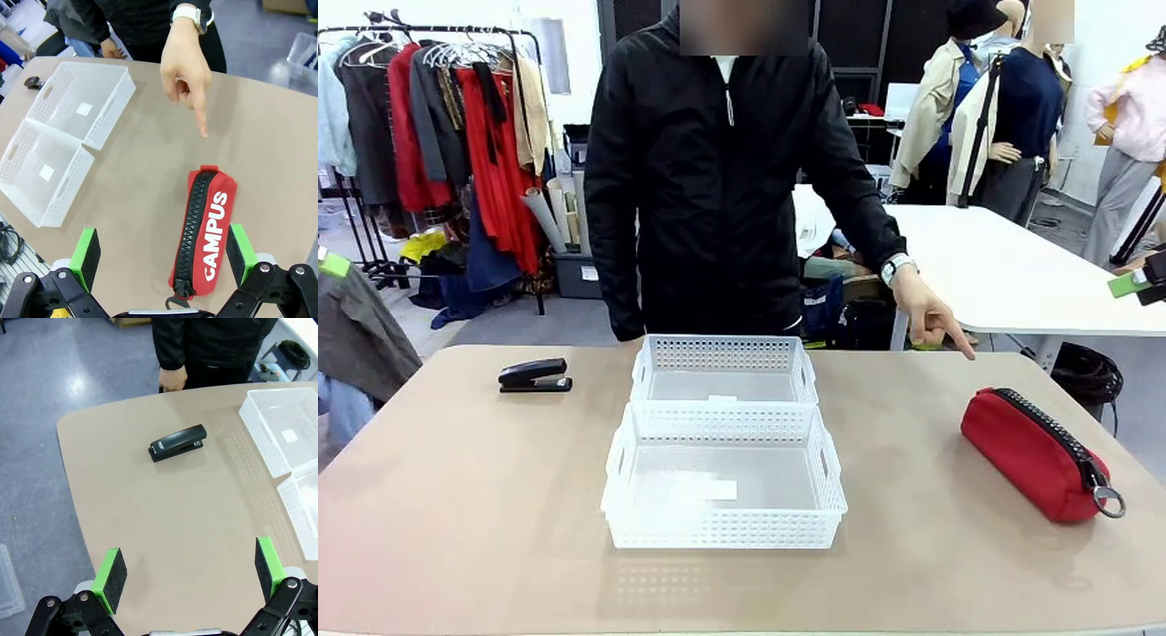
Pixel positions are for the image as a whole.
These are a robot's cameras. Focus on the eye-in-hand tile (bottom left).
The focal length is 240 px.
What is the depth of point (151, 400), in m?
0.54
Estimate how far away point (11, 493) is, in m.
1.22
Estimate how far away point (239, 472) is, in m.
0.52
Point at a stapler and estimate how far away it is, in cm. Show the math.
Location: (177, 442)
Edge pixels: (149, 453), (206, 433)
Apparent span = √((206 − 149)² + (453 − 433)²) = 60 px
Actual span ≈ 12.2 cm
Distance = focal length × actual span ÷ apparent span = 240 × 12.2 ÷ 60 = 48.8 cm
